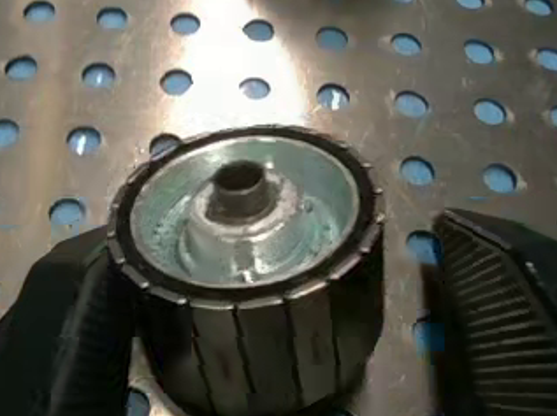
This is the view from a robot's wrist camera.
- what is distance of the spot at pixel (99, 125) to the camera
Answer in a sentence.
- The spot at pixel (99, 125) sits 4.9 inches from the camera.
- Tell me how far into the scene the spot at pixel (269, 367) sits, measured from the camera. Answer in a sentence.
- The distance from the camera to the spot at pixel (269, 367) comes out to 3.5 inches.
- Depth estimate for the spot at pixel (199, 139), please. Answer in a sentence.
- From the viewpoint of this photo, the spot at pixel (199, 139) is 4.4 inches away.
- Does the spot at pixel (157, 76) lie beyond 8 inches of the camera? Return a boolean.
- False
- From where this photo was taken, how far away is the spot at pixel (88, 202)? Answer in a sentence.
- The spot at pixel (88, 202) sits 4.6 inches from the camera.
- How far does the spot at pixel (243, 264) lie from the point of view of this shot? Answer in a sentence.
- From where the picture was taken, the spot at pixel (243, 264) is about 3.6 inches away.
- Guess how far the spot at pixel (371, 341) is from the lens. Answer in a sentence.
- Looking through the camera, the spot at pixel (371, 341) is about 3.9 inches away.
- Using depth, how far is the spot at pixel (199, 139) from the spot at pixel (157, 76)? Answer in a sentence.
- A string stretched from the spot at pixel (199, 139) to the spot at pixel (157, 76) would measure 1.0 inches.
